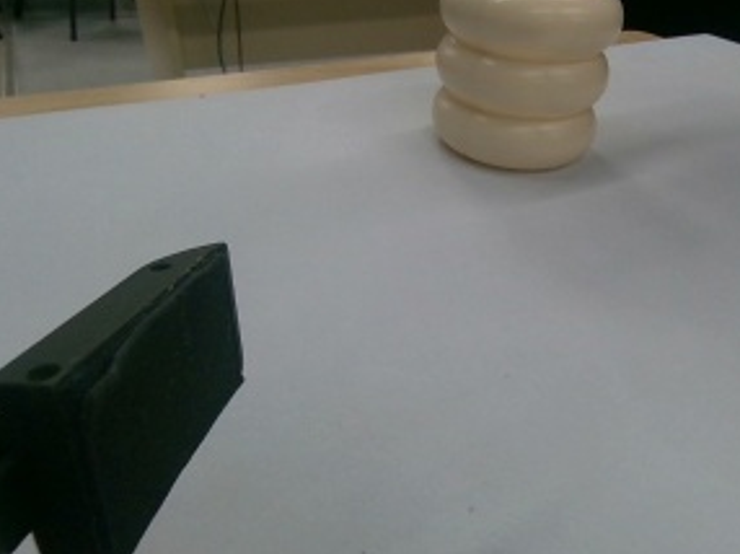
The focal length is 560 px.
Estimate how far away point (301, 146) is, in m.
0.343
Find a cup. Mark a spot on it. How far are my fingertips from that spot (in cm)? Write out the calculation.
Where the fingertips would meet: pixel (505, 264), depth ≈ 11.2 cm
Cup: pixel (529, 66), depth ≈ 30.0 cm
Ahead = object depth − fingertip depth = 30.0 − 11.2 = 18.8 cm
Right of the fingertips ≈ 2.9 cm
Down from the fingertips ≈ -10.3 cm
Total distance = √(ahead² + right² + down²) = √(18.8² + 2.9² + (-10.3)²) = 21.6 cm
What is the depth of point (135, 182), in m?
0.292
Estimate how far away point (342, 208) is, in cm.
29.0
